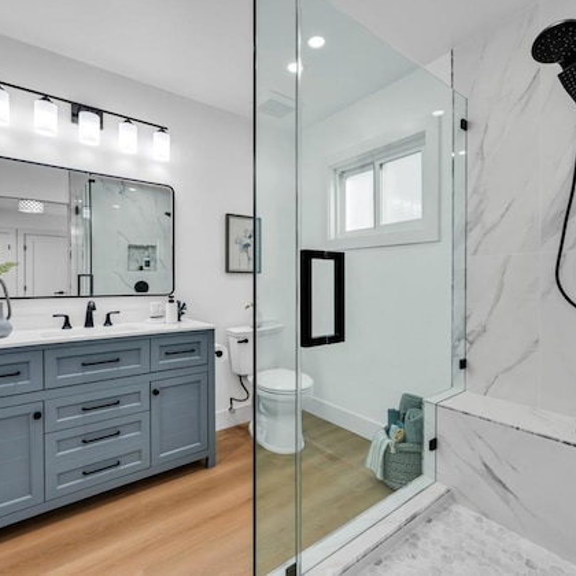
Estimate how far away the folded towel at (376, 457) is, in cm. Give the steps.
Endpoints: (384, 429), (374, 476)
Real span ≈ 22.4 cm
Apparent span = √((384 − 374)² + (476 − 429)²) = 48 px
Focal length ≈ 370 px
Distance = focal length × real span / apparent span = 370 × 22.4 / 48 = 172.7 cm
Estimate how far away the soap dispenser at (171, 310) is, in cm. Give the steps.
Endpoints: (171, 295), (171, 323)
Real span ≈ 18.7 cm
Apparent span = 323 − 295 = 28 px
Distance = focal length × real span / apparent span = 370 × 18.7 / 28 = 247.1 cm
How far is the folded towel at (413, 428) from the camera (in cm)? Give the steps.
Endpoints: (414, 407), (413, 443)
Real span ≈ 17.4 cm
Apparent span = √((414 − 413)² + (443 − 407)²) = 36 px
Distance = focal length × real span / apparent span = 370 × 17.4 / 36 = 178.8 cm
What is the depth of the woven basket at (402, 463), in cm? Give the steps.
Endpoints: (399, 442), (399, 489)
Real span ≈ 21.1 cm
Apparent span = 489 − 442 = 47 px
Distance = focal length × real span / apparent span = 370 × 21.1 / 47 = 166.1 cm
